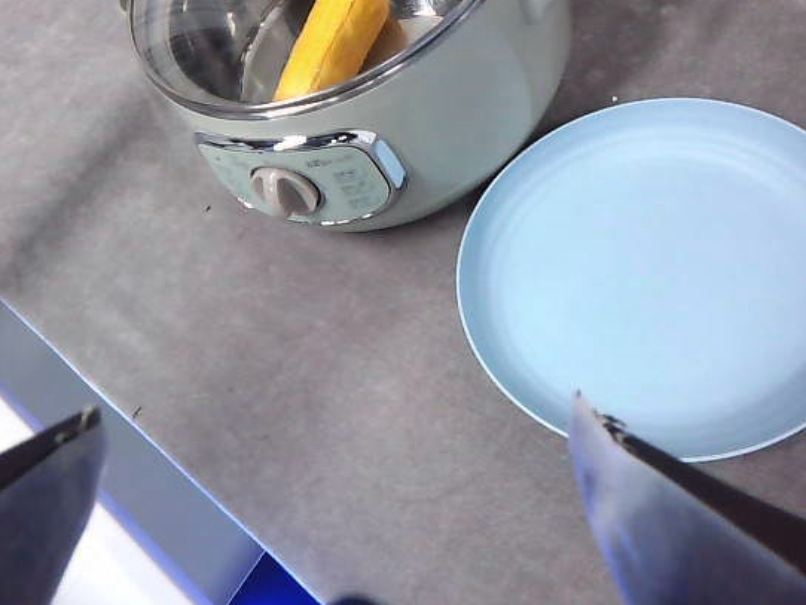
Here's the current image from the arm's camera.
Relative to the jaws, the side-to-side position of the steamer at (452, 121) is 2 in right.
The steamer at (452, 121) sits 14 in from the camera.
In image space, the end effector points at the steamer at (452, 121) after moving up.
